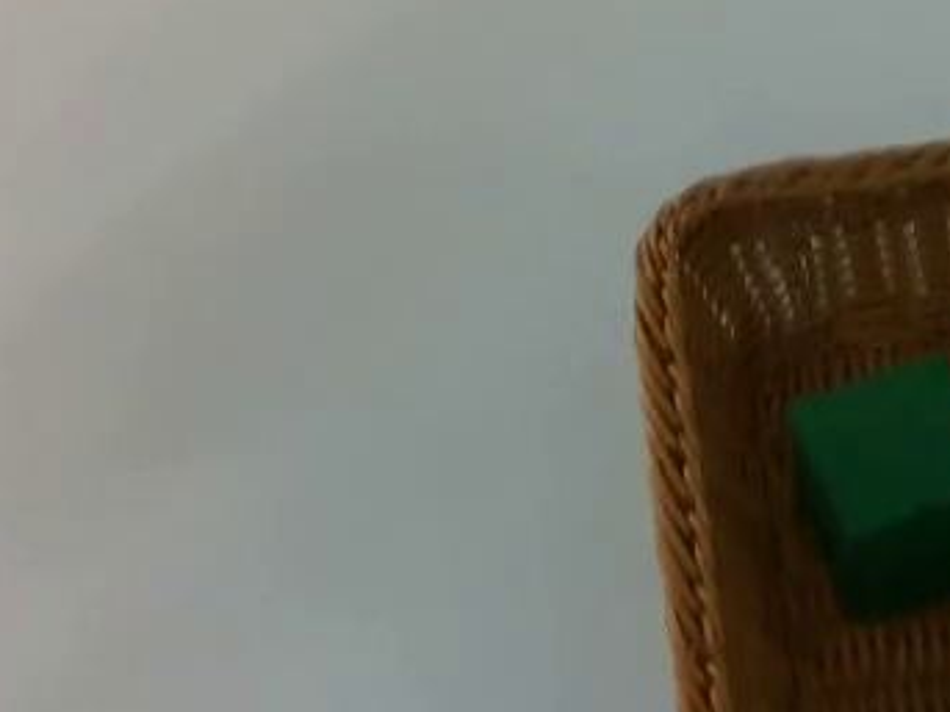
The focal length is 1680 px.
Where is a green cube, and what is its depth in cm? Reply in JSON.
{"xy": [907, 477], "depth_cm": 46.0}
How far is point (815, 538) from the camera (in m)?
0.507
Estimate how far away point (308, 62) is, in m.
0.668
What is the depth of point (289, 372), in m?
0.583
